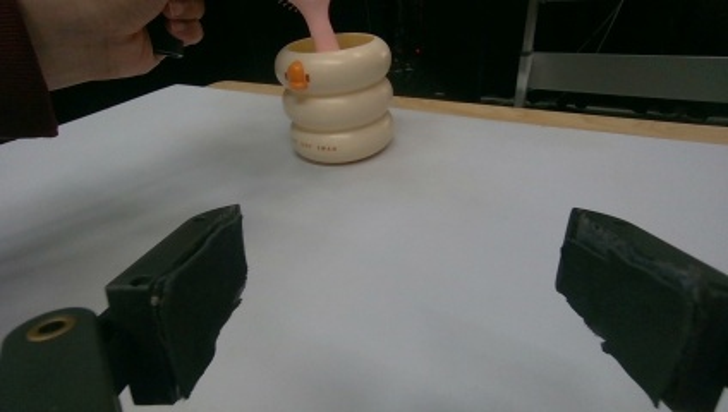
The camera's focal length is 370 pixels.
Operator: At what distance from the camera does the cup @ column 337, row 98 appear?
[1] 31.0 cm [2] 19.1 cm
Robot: [1] 31.0 cm
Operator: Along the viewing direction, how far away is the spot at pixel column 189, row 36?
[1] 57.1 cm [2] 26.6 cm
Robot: [2] 26.6 cm
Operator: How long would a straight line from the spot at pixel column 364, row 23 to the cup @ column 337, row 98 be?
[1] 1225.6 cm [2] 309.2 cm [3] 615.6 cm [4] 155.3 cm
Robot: [4] 155.3 cm
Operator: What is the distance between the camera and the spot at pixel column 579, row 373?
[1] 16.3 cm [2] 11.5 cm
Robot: [1] 16.3 cm
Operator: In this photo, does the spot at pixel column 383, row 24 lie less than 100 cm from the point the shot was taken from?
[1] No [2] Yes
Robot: [1] No
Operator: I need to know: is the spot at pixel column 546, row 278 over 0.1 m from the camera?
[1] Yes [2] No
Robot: [1] Yes
